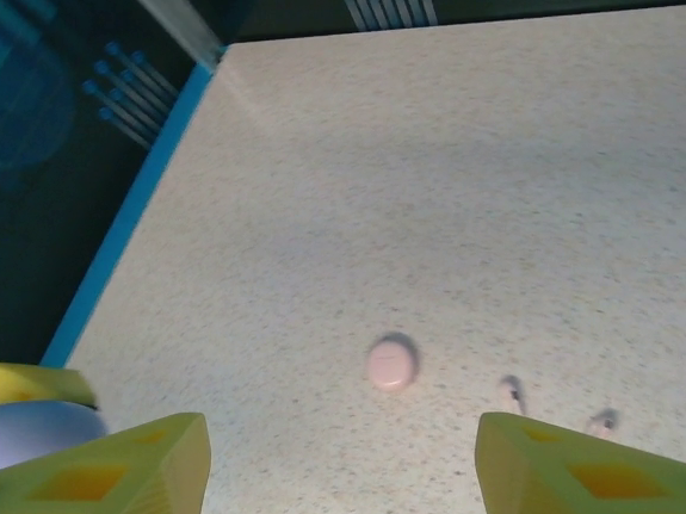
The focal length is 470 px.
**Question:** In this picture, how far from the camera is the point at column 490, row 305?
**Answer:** 44.5 centimetres

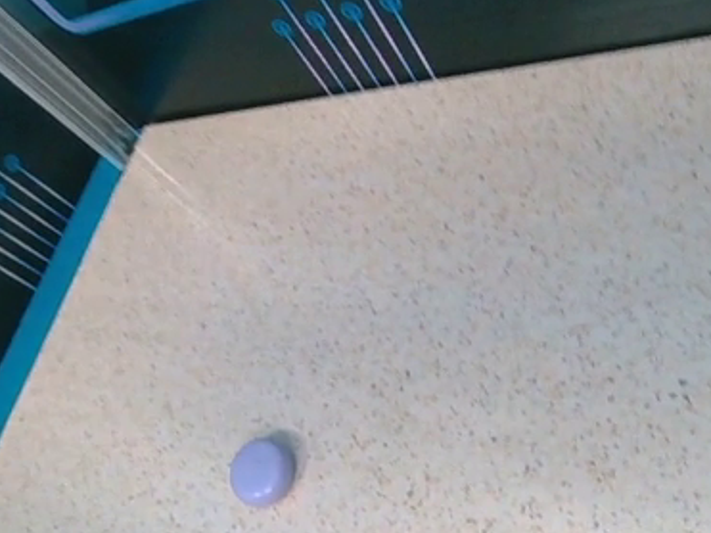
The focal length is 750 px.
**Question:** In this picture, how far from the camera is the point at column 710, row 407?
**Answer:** 42.6 centimetres

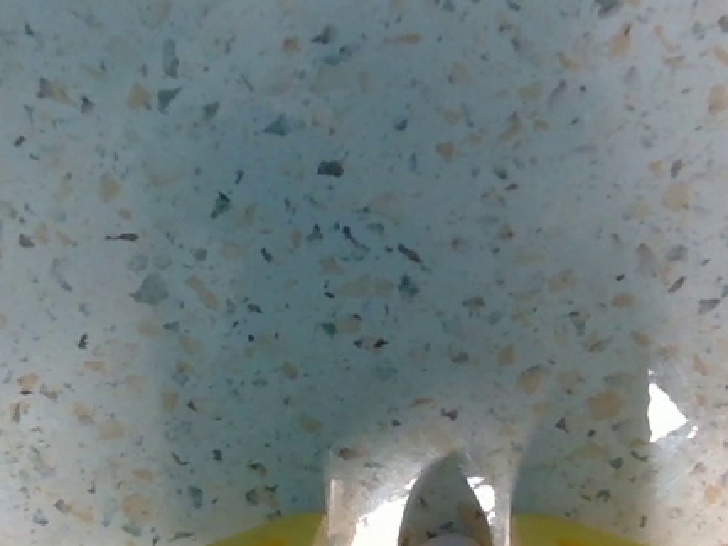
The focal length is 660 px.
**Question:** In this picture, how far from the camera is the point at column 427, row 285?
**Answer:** 8.0 centimetres

